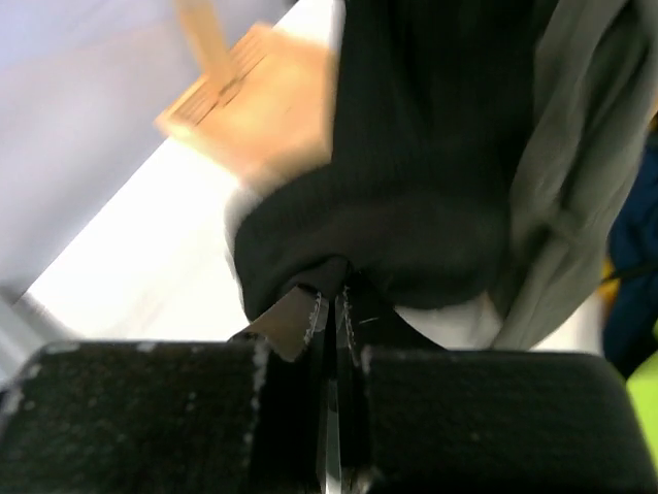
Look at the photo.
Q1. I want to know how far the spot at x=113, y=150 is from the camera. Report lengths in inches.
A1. 24.3 in.

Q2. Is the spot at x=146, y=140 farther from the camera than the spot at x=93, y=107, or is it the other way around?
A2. The spot at x=146, y=140.

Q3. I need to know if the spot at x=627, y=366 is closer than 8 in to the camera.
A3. No.

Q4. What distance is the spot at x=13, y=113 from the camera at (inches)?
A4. 19.5 in.

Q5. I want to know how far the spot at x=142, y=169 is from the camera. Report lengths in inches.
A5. 26.0 in.

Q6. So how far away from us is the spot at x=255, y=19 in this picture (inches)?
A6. 29.5 in.

